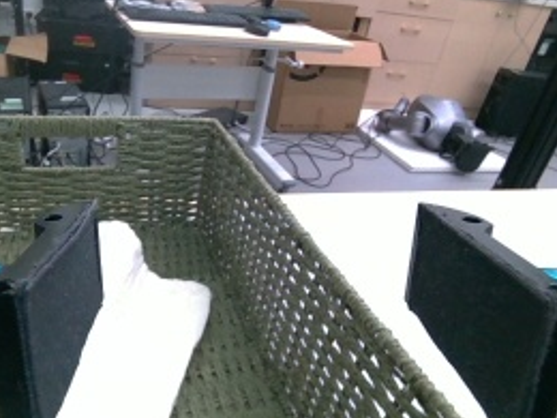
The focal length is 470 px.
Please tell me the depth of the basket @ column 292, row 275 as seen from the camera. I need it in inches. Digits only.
11.6
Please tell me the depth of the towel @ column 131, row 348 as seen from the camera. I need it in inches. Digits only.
12.4
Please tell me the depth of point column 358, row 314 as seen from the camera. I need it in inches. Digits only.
9.3
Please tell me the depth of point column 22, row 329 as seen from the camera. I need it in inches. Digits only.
2.5
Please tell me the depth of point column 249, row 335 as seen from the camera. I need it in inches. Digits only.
14.0
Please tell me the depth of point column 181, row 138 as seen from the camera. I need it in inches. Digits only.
16.6
